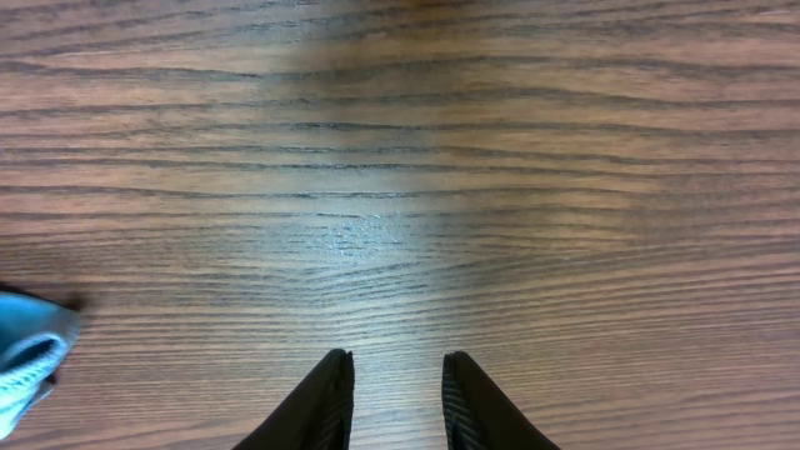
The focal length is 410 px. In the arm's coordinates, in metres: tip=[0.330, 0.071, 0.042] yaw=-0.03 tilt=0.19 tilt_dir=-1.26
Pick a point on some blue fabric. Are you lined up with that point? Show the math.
Blue fabric: at (40, 325)
Where the gripper would land: (387, 242)
Error right in the image ≈ -0.123 m
Error up in the image ≈ -0.030 m
Image right, in the arm's axes = (cos(yaw), sin(yaw)) = (cos(-0.03), sin(-0.03)) = (1.000, -0.030)
Image up, in the arm's axes = (-sin(yaw), cos(yaw)) = (0.030, 1.000)
Move = error right · image right + error up · image up = -0.123 · (1.000, -0.030) + (-0.030) · (0.030, 1.000) = (-0.124, -0.026) m
Goal = tip + move = (0.330, 0.071) + (-0.124, -0.026) = (0.206, 0.045) m
Distance to move = √((-0.124)² + (-0.026)²) = 0.127 m
Lined up (within 0.02 m)? 0.127 ≥ 0.02, so no
